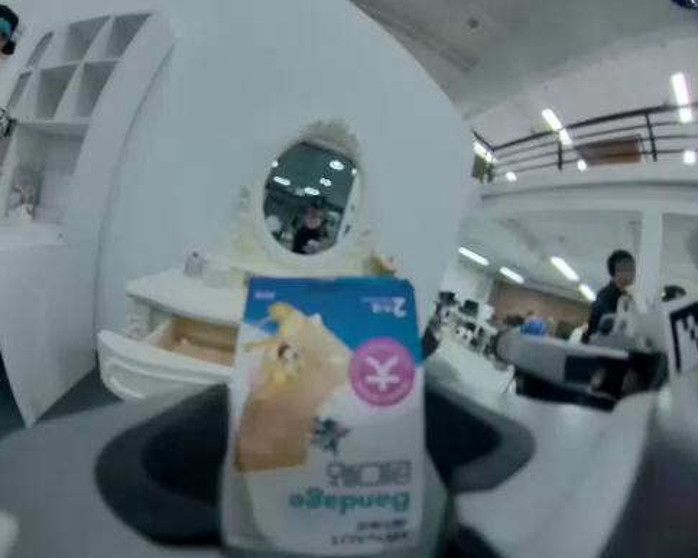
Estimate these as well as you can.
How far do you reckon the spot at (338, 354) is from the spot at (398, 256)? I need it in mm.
Straight line: 1097 mm.
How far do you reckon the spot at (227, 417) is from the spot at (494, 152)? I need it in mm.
Straight line: 4318 mm.
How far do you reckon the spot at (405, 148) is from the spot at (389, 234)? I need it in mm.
Straight line: 475 mm.
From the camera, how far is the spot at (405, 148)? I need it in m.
It's about 1.043 m away.
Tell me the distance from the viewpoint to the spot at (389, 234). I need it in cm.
About 109.9 cm from the camera.
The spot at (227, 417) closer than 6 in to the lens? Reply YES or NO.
YES
